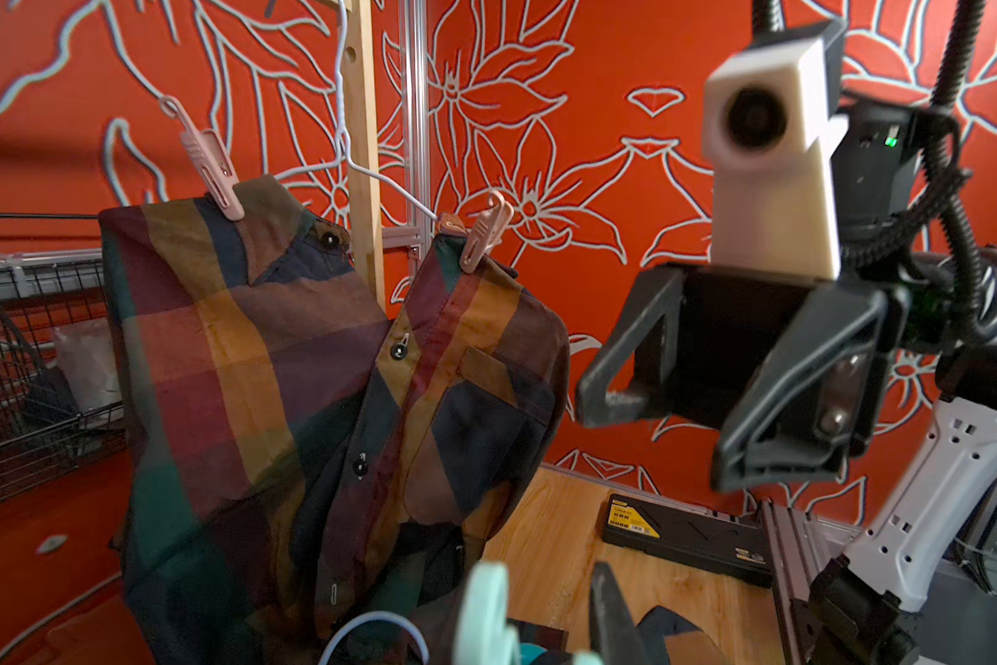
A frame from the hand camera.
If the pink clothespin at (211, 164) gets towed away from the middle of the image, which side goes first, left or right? Left.
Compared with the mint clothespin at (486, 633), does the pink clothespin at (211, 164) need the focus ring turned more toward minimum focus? No.
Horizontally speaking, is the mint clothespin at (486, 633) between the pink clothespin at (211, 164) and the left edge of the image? No.
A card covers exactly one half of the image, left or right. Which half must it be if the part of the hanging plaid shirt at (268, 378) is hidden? Left.
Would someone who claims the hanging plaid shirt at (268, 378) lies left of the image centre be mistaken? No.
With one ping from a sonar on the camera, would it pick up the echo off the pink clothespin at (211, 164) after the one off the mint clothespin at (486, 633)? Yes.
